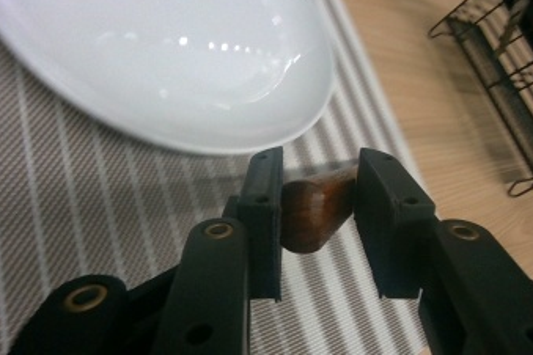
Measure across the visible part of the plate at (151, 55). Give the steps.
Physical size ≈ 17.5 cm
Opposite edges: (27, 66), (332, 66)
Size in pixels = 332 − 27 = 305 px
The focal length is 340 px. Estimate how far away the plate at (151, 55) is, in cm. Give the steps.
Distance = focal length × physical size / size in pixels = 340 × 17.5 / 305 = 19.5 cm
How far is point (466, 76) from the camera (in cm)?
40.8
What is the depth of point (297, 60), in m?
0.243
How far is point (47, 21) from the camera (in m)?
0.160
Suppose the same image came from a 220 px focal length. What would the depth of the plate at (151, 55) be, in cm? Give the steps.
Distance = focal length × physical size / size in pixels = 220 × 17.5 / 305 = 12.6 cm
